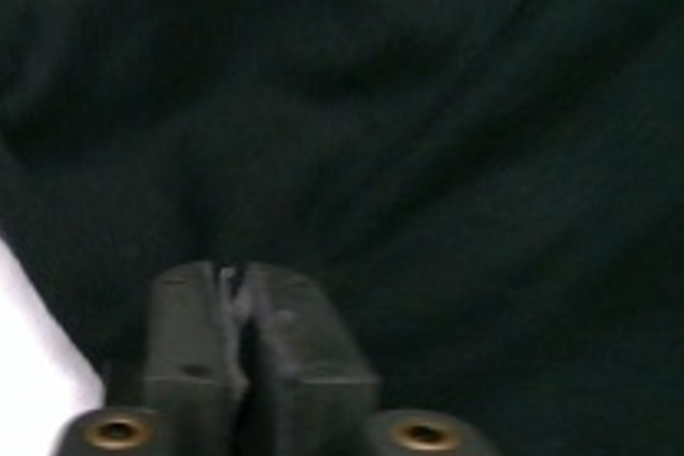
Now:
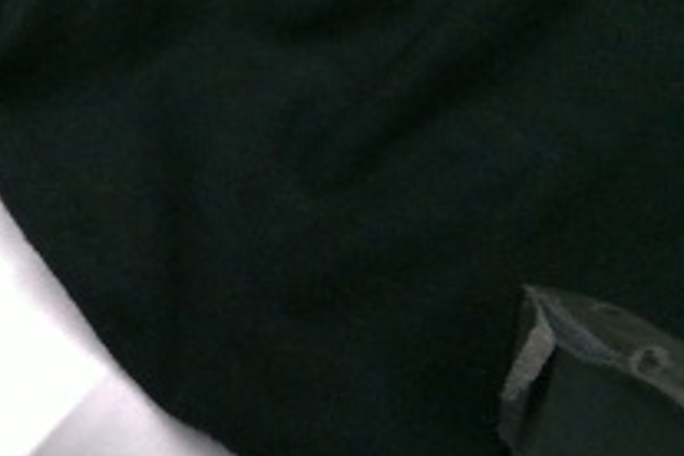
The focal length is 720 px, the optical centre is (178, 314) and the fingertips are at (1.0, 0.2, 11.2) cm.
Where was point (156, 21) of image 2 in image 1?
[183, 73]
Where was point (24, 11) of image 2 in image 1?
[48, 67]
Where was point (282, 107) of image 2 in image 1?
[307, 168]
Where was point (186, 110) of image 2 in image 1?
[209, 169]
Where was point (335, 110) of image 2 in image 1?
[361, 173]
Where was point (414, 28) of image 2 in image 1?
[448, 89]
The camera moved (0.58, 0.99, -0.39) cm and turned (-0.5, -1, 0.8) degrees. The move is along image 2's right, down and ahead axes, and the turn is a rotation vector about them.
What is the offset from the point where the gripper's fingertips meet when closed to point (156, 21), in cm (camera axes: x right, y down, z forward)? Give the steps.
In image 1: (183, 73)
Lens distortion: small
With the camera's turn undone = (183, 73) rotated by (0.5, 1, -0.8) degrees = (192, 66)
Shift in y = 66 - 21 = 45 px
Pixels from centre = 66 - 314 = -248 px
Depth = (focal length * move down - pixels from centre * move ahead) / shift = (720 * 0.99 - (-248) * (-0.39)) / 45 = (712.8 - 96.72) / 45 = 616.08 / 45 = 13.7 cm
Right of the camera = (x - centre x) * depth / focal length = (156 - 178) * 13.7 / 720 = -0.4 cm
Down from the camera = (y - centre y) * depth / focal length = (21 - 314) * 13.7 / 720 = -5.6 cm
From the fingertips = (right, down, depth) - fingertips = (-0.4, -5.6, 13.7) - (1.0, 0.2, 11.2) = (-1.4, -5.8, 2.5) cm
Would the fingertips close on that exact spot? no
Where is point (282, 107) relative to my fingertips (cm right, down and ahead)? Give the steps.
In image 1: (307, 168)
Lens distortion: small
With the camera's turn undone = (307, 168) rotated by (0.5, 1, -0.8) degrees = (318, 159)
Shift in y = 159 - 107 = 52 px
Pixels from centre = 159 - 314 = -155 px
Depth = (focal length * move down - pixels from centre * move ahead) / shift = (720 * 0.99 - (-155) * (-0.39)) / 52 = (712.8 - 60.45) / 52 = 652.35 / 52 = 12.5 cm
Right of the camera = (x - centre x) * depth / focal length = (282 - 178) * 12.5 / 720 = 1.8 cm
Down from the camera = (y - centre y) * depth / focal length = (107 - 314) * 12.5 / 720 = -3.6 cm
From the fingertips = (right, down, depth) - fingertips = (1.8, -3.6, 12.5) - (1.0, 0.2, 11.2) = (0.8, -3.8, 1.3) cm
Would the fingertips close on that exact spot? no
